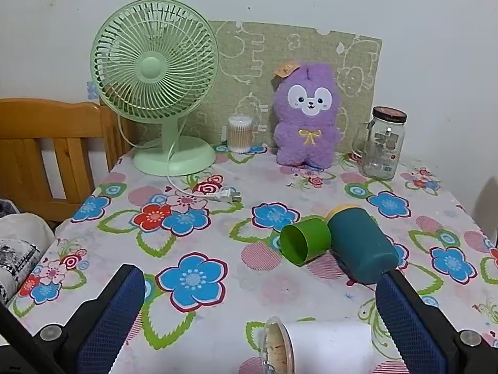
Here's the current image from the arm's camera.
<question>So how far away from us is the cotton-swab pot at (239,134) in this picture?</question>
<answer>68.9 centimeters</answer>
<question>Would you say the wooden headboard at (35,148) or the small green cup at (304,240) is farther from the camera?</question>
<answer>the wooden headboard</answer>
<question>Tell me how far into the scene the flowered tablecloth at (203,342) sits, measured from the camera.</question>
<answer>28.4 centimeters</answer>
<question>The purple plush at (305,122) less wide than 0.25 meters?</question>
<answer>yes</answer>
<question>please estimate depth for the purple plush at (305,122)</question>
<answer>62.2 centimeters</answer>
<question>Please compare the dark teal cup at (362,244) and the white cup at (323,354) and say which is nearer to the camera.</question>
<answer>the white cup</answer>
